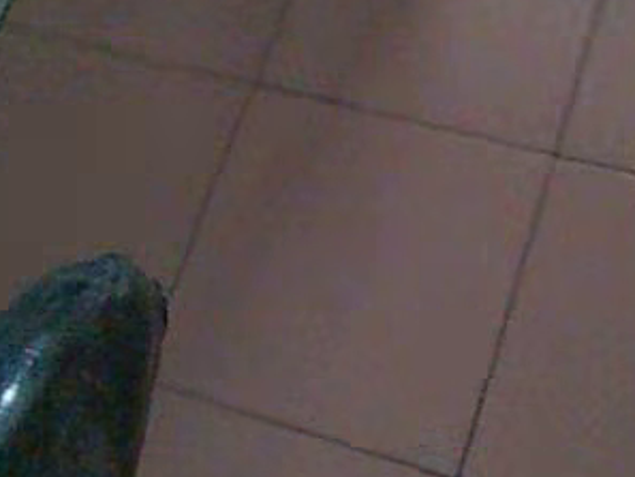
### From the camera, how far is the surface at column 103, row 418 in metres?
approximately 0.082 meters

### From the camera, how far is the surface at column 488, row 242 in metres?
approximately 0.750 meters

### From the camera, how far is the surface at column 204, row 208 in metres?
approximately 0.830 meters

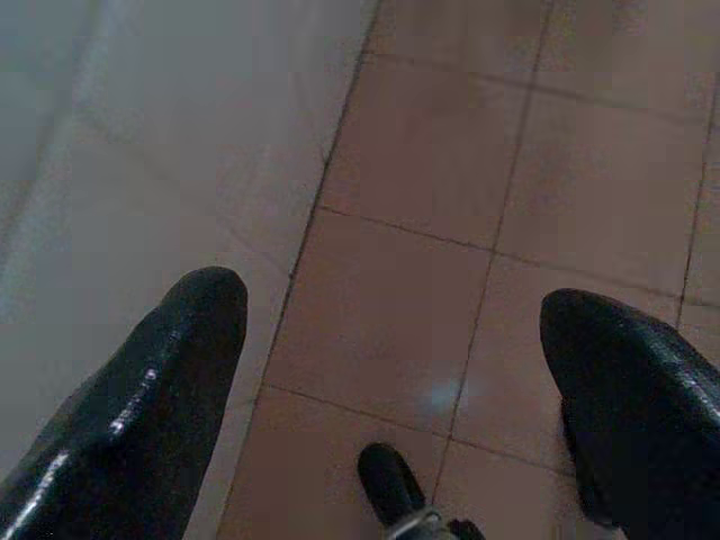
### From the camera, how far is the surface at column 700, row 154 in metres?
approximately 0.757 meters

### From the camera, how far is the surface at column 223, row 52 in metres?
approximately 0.325 meters

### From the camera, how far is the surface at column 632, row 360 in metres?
approximately 0.070 meters

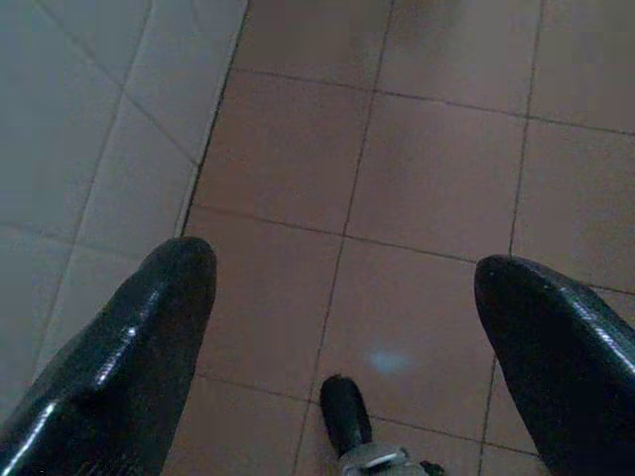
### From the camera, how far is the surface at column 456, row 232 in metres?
approximately 0.715 meters

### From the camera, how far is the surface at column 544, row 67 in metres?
approximately 0.777 meters

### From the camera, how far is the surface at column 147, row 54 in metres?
approximately 0.474 meters

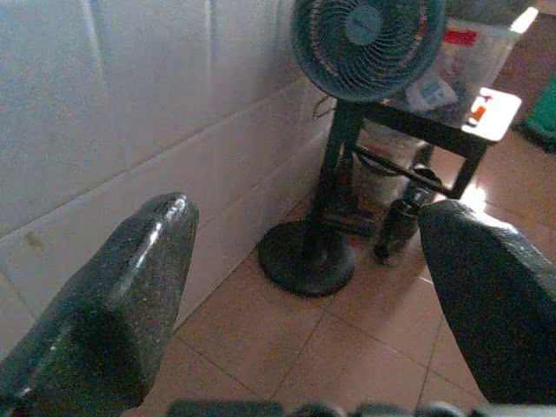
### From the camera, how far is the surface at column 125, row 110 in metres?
approximately 0.442 meters

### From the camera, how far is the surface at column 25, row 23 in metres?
approximately 0.313 meters

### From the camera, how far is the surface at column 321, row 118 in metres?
approximately 1.023 meters

